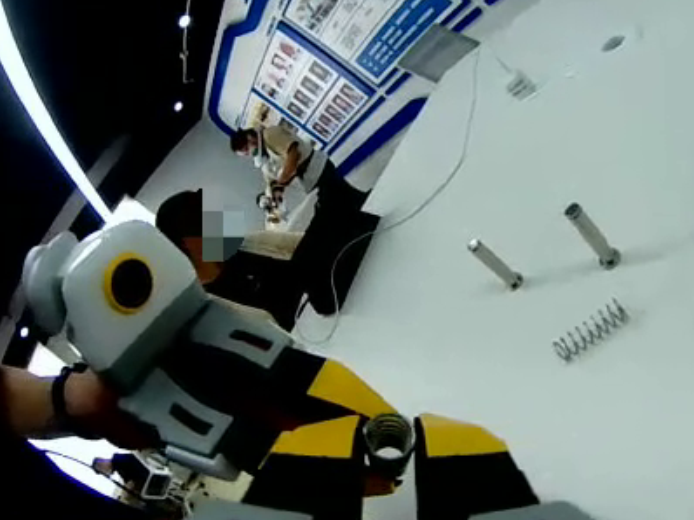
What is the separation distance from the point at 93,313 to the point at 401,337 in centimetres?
32.9

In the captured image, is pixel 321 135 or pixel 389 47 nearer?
pixel 389 47

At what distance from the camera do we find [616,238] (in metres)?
0.215

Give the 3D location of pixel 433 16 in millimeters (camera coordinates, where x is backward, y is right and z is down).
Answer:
(-2000, 530, -1617)

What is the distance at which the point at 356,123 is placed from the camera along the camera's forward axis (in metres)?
3.299

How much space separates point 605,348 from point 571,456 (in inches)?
2.77

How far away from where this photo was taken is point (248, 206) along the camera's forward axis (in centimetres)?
456.3

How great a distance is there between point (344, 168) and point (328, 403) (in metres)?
4.023

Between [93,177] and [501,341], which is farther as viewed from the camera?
[93,177]

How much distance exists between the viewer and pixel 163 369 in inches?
6.42

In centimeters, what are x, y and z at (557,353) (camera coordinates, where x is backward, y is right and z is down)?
(-21.2, 13.9, 6.5)

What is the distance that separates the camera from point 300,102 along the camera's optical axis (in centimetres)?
341.4

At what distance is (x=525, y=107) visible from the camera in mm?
462

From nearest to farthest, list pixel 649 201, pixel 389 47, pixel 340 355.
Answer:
pixel 649 201, pixel 340 355, pixel 389 47

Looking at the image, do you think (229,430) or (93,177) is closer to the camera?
(229,430)

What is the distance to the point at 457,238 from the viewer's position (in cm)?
42.7

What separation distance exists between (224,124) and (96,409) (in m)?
4.910

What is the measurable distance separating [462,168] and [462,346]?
1.069 feet

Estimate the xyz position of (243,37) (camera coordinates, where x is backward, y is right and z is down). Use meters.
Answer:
(-2.941, -1.051, -2.085)

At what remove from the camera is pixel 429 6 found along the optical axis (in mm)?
1943

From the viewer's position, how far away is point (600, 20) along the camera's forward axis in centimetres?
38.9

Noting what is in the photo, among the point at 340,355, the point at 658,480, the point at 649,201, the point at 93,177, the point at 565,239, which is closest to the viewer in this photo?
the point at 658,480

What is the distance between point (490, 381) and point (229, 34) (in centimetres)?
377.1
